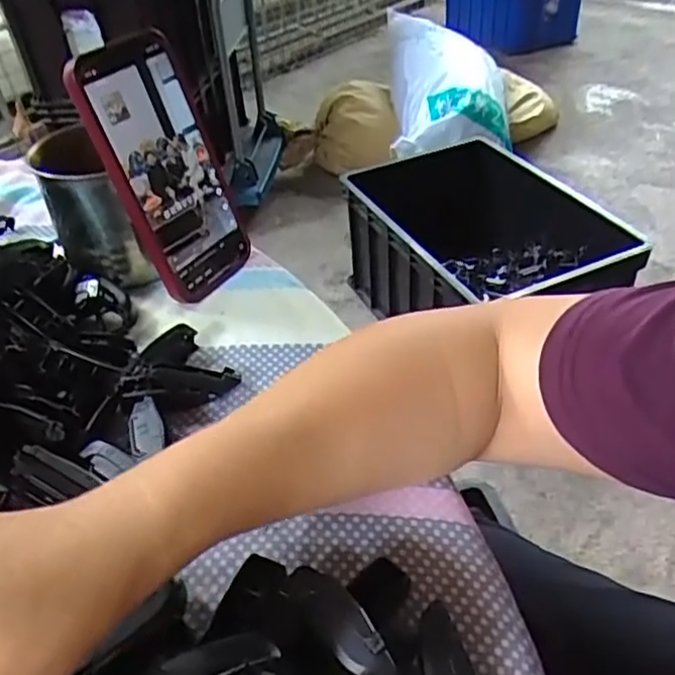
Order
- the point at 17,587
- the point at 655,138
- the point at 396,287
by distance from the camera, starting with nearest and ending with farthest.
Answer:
the point at 17,587 < the point at 396,287 < the point at 655,138

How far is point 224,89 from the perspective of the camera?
2.027 metres

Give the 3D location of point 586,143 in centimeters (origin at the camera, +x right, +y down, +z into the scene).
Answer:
(94.3, -73.4, 254.4)

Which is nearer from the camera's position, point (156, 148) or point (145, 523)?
point (145, 523)

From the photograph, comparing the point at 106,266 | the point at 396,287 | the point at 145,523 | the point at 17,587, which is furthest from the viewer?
the point at 396,287

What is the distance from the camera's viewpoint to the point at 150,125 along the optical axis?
42.2 centimetres

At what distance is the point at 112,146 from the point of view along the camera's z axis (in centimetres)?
40.1

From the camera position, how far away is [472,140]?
174.3 cm

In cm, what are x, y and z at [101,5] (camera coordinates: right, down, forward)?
(-59.9, -84.2, 170.4)

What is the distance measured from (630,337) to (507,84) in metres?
2.435

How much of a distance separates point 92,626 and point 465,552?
0.546 feet

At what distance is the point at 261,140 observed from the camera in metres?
2.389

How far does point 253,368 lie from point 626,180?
90.45 inches

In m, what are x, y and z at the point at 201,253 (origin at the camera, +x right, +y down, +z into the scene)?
(-0.092, -0.057, 0.455)

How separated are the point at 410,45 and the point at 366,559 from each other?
225.7cm

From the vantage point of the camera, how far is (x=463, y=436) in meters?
0.305

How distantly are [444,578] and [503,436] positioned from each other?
0.071 m

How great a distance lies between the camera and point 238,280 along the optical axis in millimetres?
474

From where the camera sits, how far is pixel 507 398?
1.007 ft

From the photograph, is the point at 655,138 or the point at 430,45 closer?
the point at 430,45

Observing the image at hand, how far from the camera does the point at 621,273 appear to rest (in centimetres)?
133.3

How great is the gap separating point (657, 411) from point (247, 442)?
0.507 feet

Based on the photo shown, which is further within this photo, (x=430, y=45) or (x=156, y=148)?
(x=430, y=45)
